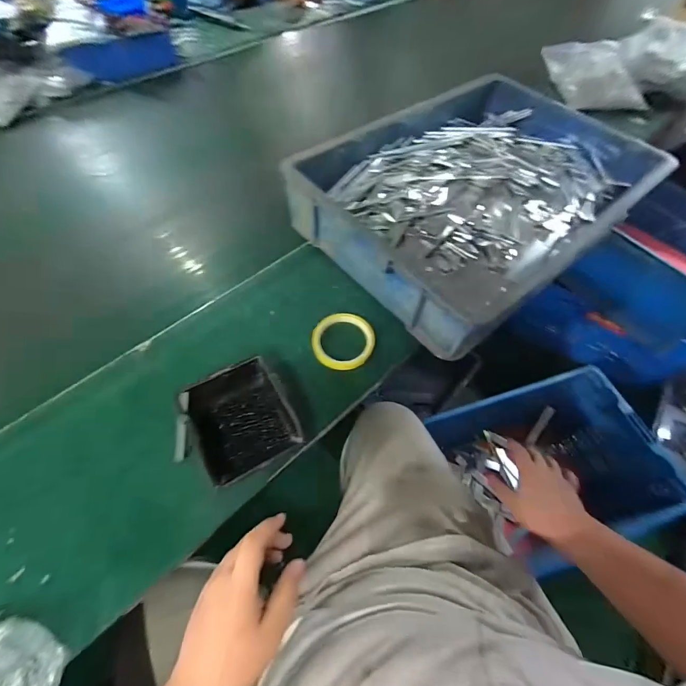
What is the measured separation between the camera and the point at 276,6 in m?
1.287

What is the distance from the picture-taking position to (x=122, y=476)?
0.452 meters

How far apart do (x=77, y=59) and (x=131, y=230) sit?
17.20 inches

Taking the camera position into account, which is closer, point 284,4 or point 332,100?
point 284,4

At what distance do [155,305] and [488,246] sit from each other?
632 millimetres

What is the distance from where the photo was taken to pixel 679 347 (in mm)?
1157

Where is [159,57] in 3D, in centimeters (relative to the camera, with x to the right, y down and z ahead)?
(-53.4, -82.8, 105.2)

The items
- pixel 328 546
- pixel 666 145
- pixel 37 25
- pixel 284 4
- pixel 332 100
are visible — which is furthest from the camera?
pixel 332 100

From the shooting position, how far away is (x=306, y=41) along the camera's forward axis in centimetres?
134.8

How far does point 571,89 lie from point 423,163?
0.857 metres

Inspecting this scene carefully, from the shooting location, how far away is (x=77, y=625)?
1.240 ft

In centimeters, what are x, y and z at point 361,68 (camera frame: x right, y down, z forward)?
(8.2, -120.2, 159.2)

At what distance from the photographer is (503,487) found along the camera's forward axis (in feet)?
3.706

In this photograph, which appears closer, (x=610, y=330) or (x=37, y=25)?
(x=37, y=25)

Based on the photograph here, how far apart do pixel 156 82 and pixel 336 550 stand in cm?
132.3

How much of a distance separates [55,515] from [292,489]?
0.367 metres

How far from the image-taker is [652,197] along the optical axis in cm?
155.0

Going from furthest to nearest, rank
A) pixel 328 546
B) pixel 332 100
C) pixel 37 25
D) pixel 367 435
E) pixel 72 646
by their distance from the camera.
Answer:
pixel 332 100 > pixel 37 25 > pixel 367 435 > pixel 328 546 > pixel 72 646

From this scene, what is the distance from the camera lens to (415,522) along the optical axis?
21.05 inches

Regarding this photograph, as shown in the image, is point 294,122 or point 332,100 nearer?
point 294,122

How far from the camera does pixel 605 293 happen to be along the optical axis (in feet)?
4.020

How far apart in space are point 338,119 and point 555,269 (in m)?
1.413

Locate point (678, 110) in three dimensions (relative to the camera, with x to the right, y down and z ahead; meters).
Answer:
(0.966, -0.670, 1.047)
